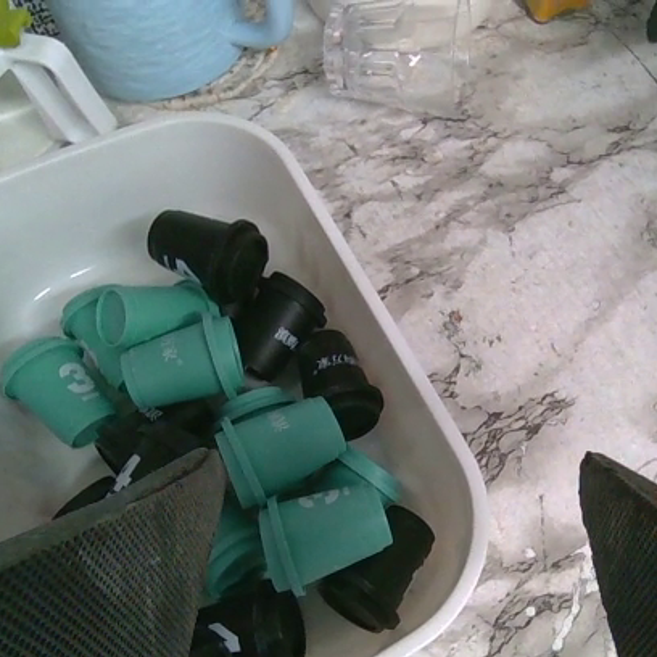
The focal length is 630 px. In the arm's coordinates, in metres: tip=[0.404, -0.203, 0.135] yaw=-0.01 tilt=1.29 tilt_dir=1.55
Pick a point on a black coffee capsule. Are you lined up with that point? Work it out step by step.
Black coffee capsule: at (364, 591)
Going straight down, the gripper lands at: (377, 529)
Offset right in the picture ≈ -0.005 m
Offset up in the picture ≈ -0.019 m
Picture right, in the arm's axes = (cos(yaw), sin(yaw)) = (cos(-0.01), sin(-0.01)) = (1.000, -0.010)
Picture up, in the arm's axes = (-sin(yaw), cos(yaw)) = (0.010, 1.000)
Move = offset right × picture right + offset up × picture up = -0.005 × (1.000, -0.010) + (-0.019) × (0.010, 1.000) = (-0.005, -0.019) m
Target = tip + move = (0.404, -0.203) + (-0.005, -0.019) = (0.399, -0.222) m
Distance to move = √((-0.005)² + (-0.019)²) = 0.01965 m
Lined up (within 0.02 m)? 0.01965 < 0.02, so yes
